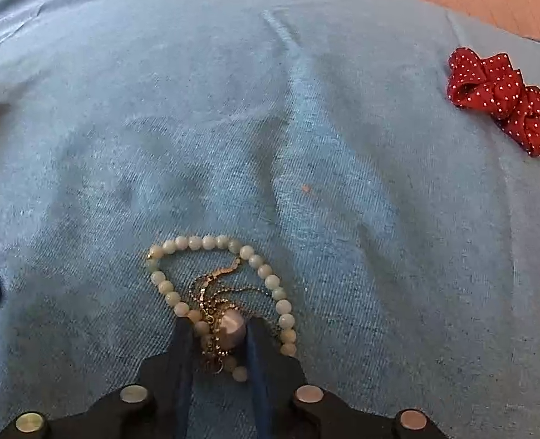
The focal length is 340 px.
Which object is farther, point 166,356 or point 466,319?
point 466,319

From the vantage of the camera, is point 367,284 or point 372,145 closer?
point 367,284

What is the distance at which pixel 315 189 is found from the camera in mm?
160

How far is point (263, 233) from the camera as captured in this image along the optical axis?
14.5cm

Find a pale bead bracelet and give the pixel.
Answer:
(221, 257)

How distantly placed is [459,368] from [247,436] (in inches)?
3.46

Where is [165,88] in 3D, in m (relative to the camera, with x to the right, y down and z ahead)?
(-0.064, -0.085, 0.201)

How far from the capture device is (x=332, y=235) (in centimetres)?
14.6

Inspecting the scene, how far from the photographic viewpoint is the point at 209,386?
0.11m

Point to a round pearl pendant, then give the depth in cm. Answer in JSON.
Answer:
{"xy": [233, 328], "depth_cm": 11.5}

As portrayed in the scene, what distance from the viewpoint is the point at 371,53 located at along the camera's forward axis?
0.774ft

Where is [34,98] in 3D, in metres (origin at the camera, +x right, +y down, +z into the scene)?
(-0.173, -0.096, 0.201)

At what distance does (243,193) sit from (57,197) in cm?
9.6

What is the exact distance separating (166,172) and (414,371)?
0.14 m

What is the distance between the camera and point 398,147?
0.585 feet

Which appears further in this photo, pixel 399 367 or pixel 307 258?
pixel 307 258

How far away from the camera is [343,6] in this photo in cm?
29.0

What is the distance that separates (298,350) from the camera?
11.9 cm

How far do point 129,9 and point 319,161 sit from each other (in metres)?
0.28
